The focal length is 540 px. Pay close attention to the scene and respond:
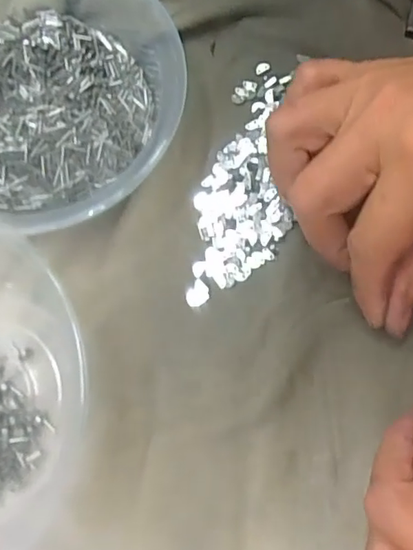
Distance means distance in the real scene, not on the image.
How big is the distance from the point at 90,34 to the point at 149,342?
141 millimetres

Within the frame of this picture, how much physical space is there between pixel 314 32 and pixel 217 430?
188mm

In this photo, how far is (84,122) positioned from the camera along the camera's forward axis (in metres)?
0.234

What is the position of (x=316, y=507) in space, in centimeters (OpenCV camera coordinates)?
(4.4, 9.1, 20.6)

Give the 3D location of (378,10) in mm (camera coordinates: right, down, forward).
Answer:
(83, -125, 247)

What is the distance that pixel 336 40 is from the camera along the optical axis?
0.826 feet

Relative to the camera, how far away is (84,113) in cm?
23.5

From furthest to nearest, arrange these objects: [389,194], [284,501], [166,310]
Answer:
[166,310], [284,501], [389,194]

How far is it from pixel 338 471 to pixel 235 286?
0.085m

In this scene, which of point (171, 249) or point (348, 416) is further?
point (171, 249)

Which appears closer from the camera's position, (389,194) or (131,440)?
(389,194)

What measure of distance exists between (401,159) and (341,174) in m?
0.022

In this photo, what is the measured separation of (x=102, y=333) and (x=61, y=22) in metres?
0.140

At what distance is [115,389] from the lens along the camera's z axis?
22.5cm

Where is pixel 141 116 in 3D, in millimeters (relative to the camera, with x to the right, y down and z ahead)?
(-27, -69, 238)

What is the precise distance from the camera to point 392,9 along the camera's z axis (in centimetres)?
24.7

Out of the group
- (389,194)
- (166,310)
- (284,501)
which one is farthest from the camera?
(166,310)

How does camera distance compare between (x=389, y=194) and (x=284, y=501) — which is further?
(x=284, y=501)

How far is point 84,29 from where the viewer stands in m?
0.249

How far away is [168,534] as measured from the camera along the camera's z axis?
8.25 inches

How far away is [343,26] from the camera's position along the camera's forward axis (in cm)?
25.0

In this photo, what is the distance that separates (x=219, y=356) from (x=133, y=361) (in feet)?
0.117

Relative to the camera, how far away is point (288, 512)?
0.674ft
